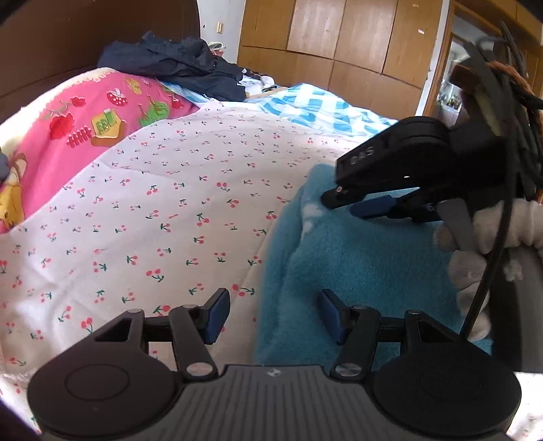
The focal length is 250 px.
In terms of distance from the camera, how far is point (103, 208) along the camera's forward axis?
250 mm

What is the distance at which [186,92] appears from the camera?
0.577m

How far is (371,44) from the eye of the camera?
1.508 m

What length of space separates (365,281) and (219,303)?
100 mm

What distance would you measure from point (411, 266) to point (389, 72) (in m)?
2.181

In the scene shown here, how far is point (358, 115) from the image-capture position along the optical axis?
81.6 centimetres

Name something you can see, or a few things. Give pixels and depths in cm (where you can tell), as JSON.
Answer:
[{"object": "dark navy garment", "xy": [176, 64], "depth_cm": 49.3}, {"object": "cherry-print sheet", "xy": [153, 221], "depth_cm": 24.7}, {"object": "pink cartoon blanket", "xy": [85, 129], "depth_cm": 29.0}, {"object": "teal fleece garment", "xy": [360, 268]}]

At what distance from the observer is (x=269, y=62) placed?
71.00 inches

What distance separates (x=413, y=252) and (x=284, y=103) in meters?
0.698

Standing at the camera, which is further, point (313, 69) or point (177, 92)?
point (313, 69)

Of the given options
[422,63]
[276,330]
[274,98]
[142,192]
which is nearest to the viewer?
[276,330]

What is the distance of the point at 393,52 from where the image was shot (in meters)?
1.498

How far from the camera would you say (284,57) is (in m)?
1.748

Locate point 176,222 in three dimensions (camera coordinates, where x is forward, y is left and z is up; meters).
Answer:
(0.248, 0.101, 0.014)

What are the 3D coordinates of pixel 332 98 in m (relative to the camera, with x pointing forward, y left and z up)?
(0.925, -0.243, 0.575)

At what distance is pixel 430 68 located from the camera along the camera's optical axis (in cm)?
156.0

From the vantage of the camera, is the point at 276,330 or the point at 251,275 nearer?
the point at 276,330

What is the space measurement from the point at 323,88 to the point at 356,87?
28.6 centimetres
